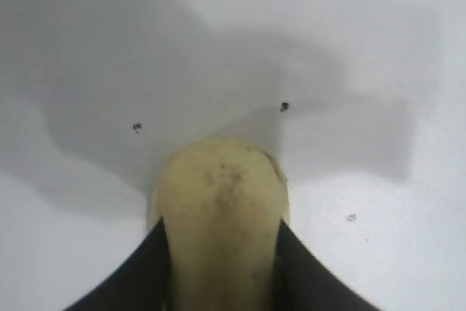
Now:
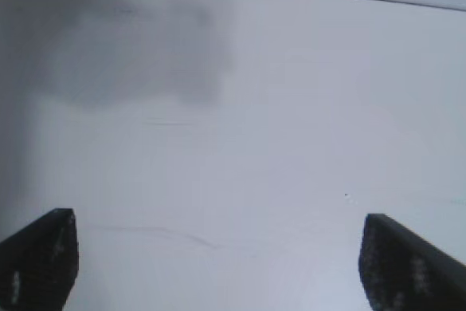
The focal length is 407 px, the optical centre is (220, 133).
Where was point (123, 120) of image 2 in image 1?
out of view
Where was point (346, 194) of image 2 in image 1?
out of view
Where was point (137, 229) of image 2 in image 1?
out of view
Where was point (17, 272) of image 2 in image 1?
on the gripper
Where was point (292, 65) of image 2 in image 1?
out of view
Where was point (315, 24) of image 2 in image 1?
out of view
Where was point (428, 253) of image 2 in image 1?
on the gripper
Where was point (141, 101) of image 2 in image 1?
out of view
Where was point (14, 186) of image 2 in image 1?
out of view
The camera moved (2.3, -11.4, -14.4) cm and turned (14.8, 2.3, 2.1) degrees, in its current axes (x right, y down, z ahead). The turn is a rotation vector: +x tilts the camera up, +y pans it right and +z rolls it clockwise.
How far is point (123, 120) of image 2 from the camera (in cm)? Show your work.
In image 1: out of view, so can't triangulate
Estimated depth ≈ 28.5 cm
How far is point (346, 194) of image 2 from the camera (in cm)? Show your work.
In image 1: out of view, so can't triangulate
Estimated depth ≈ 28.6 cm
